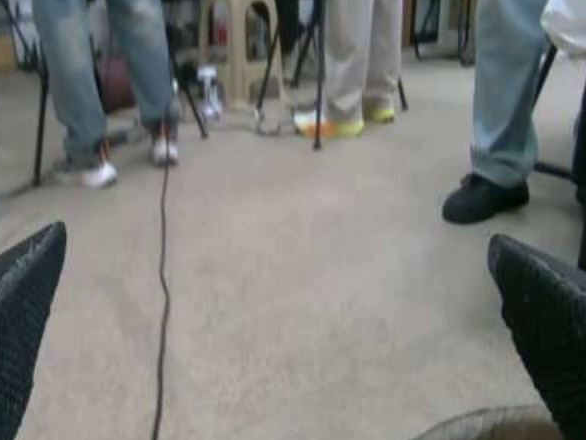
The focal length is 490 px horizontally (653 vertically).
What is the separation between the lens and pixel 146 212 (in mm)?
1234

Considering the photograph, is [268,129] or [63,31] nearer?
[63,31]

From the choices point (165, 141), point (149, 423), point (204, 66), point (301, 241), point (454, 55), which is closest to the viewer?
point (149, 423)

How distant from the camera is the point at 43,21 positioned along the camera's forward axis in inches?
47.84

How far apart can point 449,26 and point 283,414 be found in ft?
9.879

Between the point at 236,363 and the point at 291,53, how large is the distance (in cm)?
171.4

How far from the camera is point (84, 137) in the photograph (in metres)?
1.311

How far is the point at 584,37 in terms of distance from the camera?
68.9cm

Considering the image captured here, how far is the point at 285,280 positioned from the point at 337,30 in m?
0.862

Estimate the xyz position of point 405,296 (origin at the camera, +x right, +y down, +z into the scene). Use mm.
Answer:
(204, 107, 941)

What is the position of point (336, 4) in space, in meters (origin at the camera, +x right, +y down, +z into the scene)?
(0.131, -0.512, 1.610)

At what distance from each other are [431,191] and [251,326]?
68.8cm

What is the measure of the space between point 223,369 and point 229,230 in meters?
0.432

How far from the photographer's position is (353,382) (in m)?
0.744

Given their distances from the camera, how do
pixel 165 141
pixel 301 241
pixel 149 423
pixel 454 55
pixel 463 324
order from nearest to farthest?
pixel 149 423, pixel 463 324, pixel 301 241, pixel 165 141, pixel 454 55

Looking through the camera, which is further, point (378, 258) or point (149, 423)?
point (378, 258)

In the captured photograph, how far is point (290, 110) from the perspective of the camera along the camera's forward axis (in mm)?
2015

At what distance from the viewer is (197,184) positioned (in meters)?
1.393

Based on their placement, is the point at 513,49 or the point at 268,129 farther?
the point at 268,129

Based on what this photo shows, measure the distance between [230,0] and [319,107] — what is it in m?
0.589

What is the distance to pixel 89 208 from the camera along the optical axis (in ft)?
4.118

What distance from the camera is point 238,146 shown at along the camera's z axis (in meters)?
1.667

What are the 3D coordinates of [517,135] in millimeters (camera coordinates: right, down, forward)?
(492, -139, 1180)
